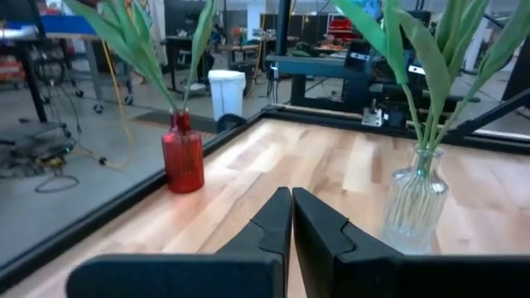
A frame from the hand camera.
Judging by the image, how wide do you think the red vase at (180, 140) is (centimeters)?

5.6 cm

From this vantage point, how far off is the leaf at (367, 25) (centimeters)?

26.6 cm

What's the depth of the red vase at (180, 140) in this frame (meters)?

0.394 m

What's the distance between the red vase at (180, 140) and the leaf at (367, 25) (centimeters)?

28.3 cm

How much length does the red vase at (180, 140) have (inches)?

4.9 in

